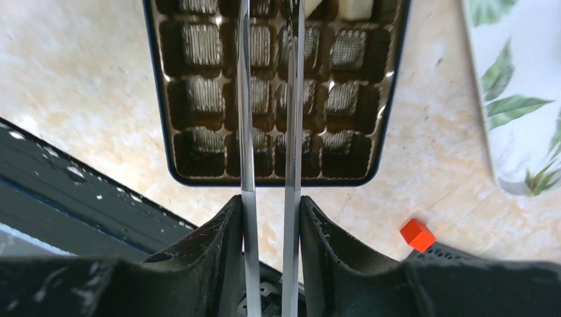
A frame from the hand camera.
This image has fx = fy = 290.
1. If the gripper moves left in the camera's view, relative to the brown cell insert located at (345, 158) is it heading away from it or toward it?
Away from it.
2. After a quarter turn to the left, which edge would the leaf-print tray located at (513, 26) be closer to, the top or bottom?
Top.
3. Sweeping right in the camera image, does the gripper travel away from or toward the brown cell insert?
Toward.
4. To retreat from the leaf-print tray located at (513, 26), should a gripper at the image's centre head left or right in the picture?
Left.
